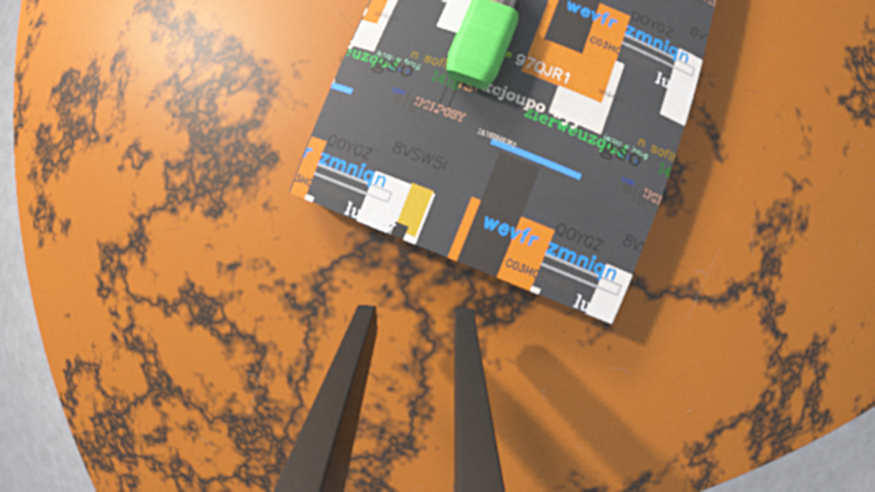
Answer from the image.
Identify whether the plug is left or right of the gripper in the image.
Right.
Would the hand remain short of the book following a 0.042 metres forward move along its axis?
No.
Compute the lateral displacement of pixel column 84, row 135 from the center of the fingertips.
Left 0.198 metres.
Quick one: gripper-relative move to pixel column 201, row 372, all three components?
Left 0.109 metres, then down 0.049 metres, then forward 0.017 metres.
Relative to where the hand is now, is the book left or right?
Right.
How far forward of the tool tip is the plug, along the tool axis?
0.028 metres.
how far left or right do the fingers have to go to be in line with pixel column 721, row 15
Right 0.137 metres.
